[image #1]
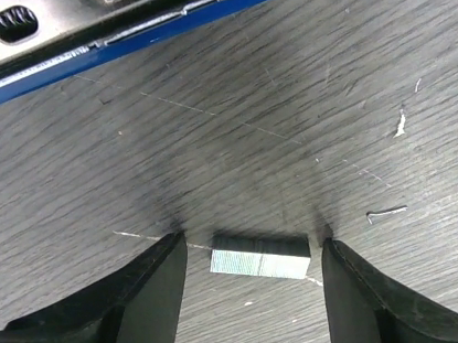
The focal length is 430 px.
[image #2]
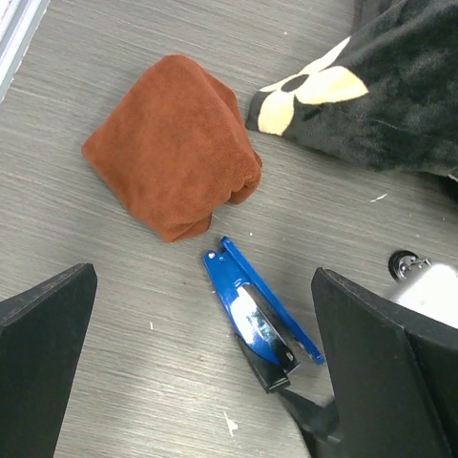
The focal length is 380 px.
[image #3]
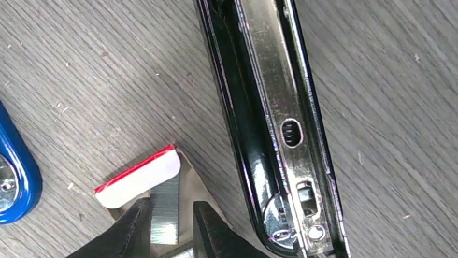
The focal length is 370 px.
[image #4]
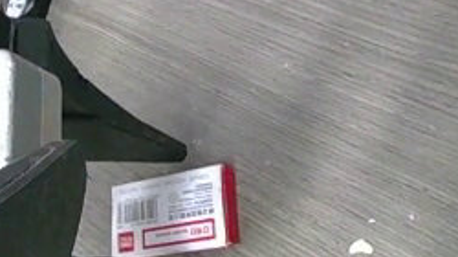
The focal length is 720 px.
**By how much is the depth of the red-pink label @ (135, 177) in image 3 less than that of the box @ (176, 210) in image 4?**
22.0 cm

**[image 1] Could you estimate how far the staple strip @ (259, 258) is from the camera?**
15.3 cm

